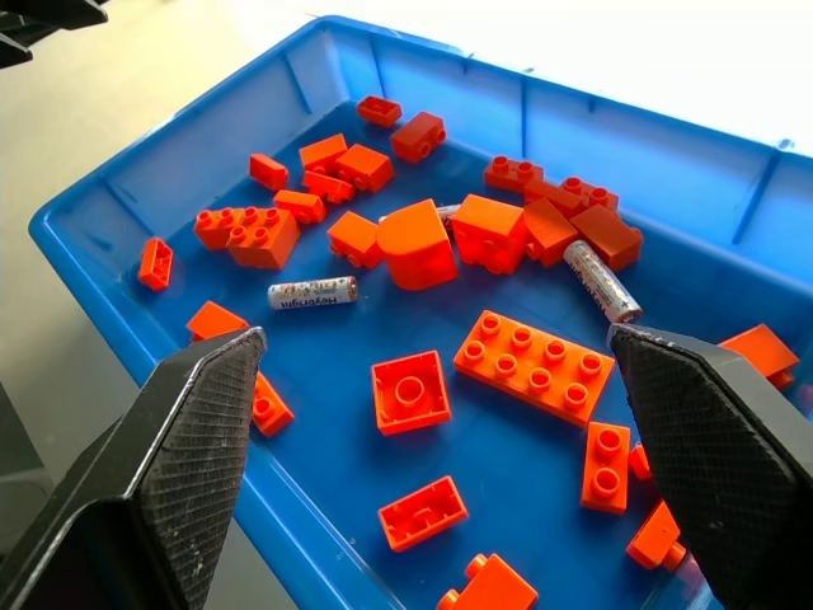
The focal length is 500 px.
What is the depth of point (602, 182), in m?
0.242
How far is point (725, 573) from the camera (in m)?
0.067
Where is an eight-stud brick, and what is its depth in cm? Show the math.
Position in the image: (534, 366)
Edge pixels: (469, 334), (601, 395)
Size in pixels = sqrt((601 - 469)^2 + (395 - 334)^2) = 145 px
Actual size ≈ 5.7 cm
Depth = focal length * actual size / size in pixels = 500 * 5.7 / 145 = 19.7 cm
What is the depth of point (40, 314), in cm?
30.6
